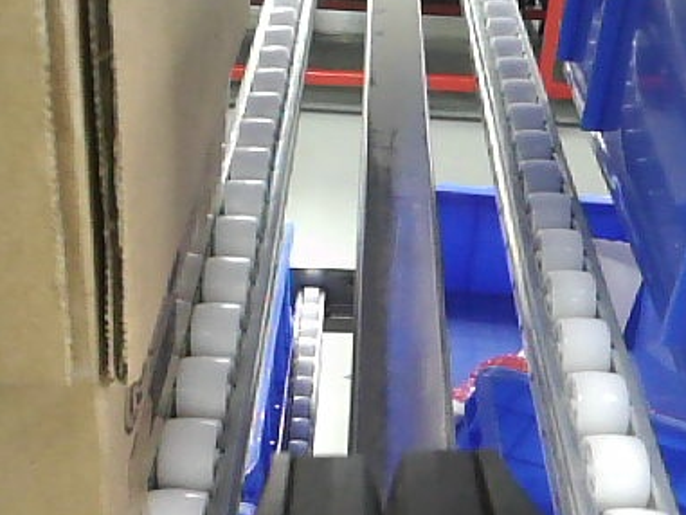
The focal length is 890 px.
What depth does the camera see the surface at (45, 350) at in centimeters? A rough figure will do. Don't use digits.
twenty centimetres
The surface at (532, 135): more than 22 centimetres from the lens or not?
yes
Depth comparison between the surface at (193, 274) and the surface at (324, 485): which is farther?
the surface at (193, 274)
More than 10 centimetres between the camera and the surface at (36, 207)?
yes
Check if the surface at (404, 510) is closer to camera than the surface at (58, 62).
yes
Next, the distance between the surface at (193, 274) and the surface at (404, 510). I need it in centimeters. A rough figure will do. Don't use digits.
thirty-five centimetres
